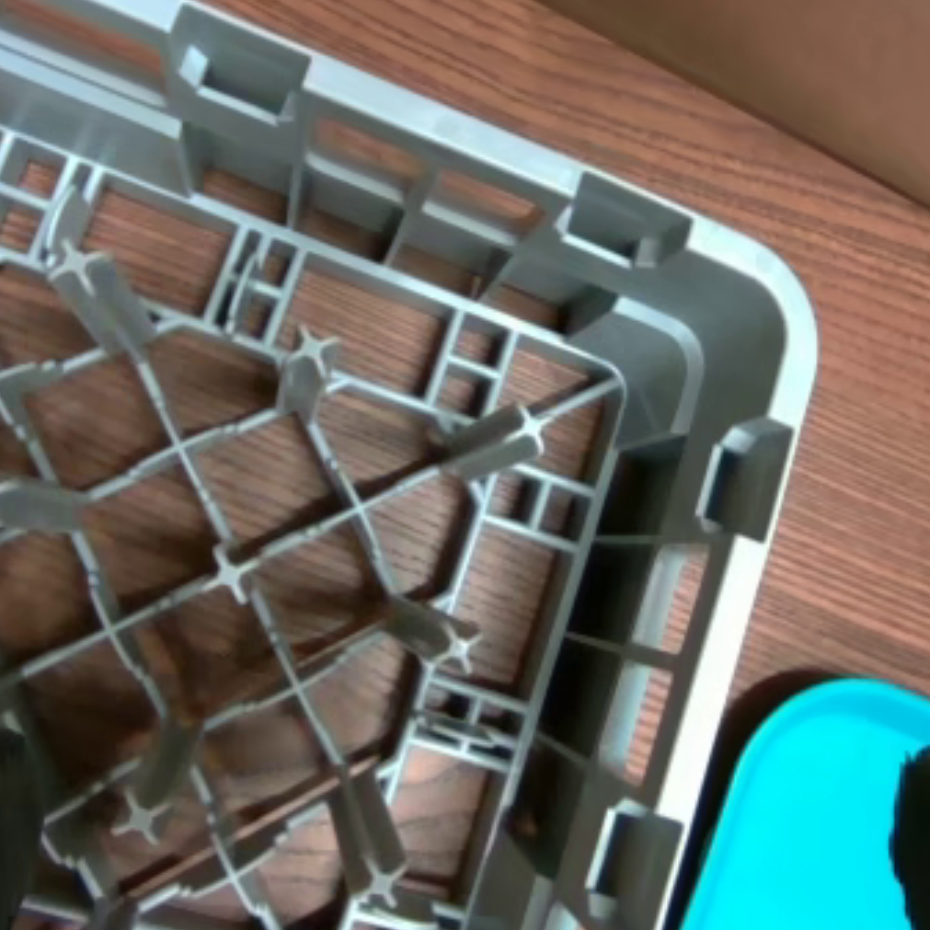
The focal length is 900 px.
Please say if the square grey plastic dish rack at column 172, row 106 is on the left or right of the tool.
left

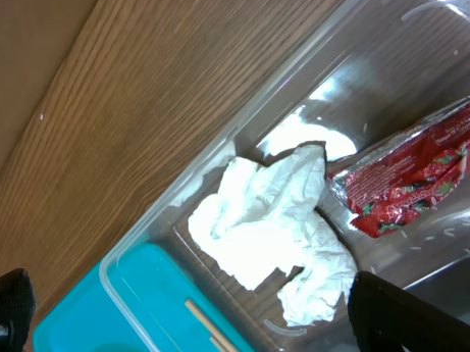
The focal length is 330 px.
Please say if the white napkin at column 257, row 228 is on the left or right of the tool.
right

